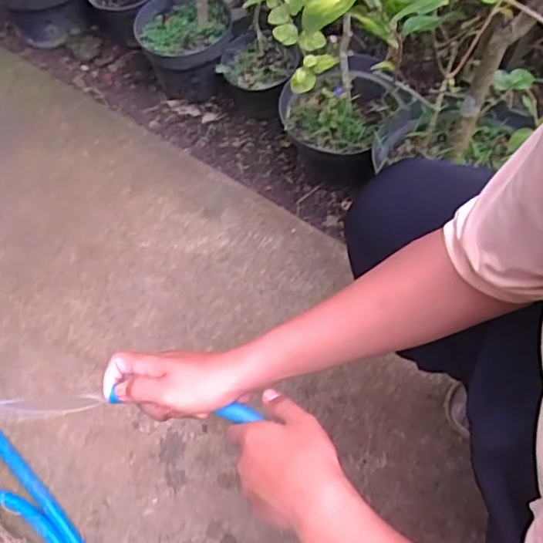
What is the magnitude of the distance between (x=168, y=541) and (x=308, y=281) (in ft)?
1.421

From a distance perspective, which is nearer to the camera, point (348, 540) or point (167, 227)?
point (348, 540)

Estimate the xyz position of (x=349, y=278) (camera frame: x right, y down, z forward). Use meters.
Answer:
(0.129, 0.011, 0.951)

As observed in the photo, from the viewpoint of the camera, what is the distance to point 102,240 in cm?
96.2

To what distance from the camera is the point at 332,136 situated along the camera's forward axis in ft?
3.322

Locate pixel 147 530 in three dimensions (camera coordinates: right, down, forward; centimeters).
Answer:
(-16.6, 34.6, 76.7)

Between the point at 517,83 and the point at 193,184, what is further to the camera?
the point at 193,184

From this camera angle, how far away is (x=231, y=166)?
3.733ft

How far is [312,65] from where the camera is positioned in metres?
0.867

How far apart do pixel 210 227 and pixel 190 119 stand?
0.328 meters

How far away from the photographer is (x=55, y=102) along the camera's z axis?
1131 mm

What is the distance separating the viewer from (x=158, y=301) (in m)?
0.918

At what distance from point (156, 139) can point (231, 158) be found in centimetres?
15.0

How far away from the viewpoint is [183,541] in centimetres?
76.2

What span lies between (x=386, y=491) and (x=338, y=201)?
21.15 inches

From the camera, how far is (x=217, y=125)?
1.193m

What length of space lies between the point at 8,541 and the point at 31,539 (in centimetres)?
3.5

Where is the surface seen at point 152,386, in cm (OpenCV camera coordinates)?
(-10.5, 10.2, 50.5)

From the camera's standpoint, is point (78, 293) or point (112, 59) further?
point (112, 59)

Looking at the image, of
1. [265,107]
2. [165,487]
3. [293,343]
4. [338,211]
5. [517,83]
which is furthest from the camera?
[265,107]

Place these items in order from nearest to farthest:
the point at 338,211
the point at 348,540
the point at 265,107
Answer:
the point at 348,540, the point at 338,211, the point at 265,107

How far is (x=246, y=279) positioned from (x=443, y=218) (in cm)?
40.7

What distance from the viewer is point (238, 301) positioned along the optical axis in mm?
918
